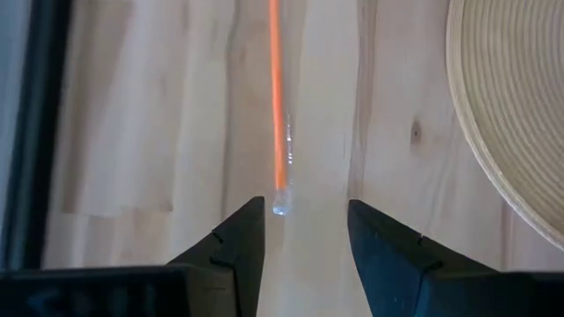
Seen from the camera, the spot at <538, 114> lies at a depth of 20.7 centimetres.
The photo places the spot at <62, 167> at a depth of 22.0 centimetres.
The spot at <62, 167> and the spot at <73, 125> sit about 3.4 centimetres from each other.
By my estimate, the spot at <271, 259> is 21.3 centimetres from the camera.
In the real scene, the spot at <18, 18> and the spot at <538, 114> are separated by 39.3 centimetres, point to point.
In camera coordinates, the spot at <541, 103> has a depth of 20.8 centimetres.
